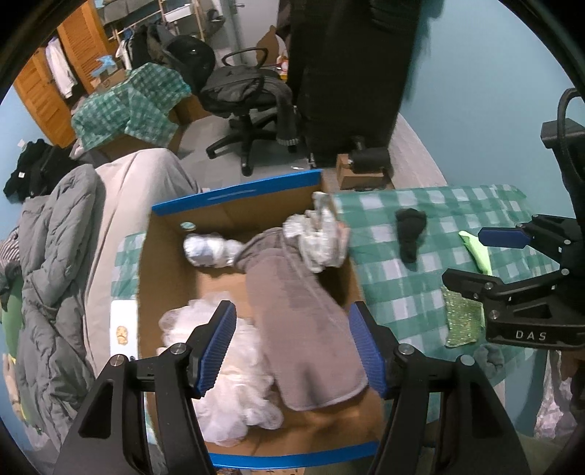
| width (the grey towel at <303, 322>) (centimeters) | 9.0 |
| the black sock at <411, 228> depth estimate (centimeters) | 31.2 |
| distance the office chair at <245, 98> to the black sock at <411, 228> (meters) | 1.027 |
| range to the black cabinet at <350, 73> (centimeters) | 74.0 |
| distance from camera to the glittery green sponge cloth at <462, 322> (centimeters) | 26.6 |
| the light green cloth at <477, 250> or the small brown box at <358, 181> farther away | small brown box |
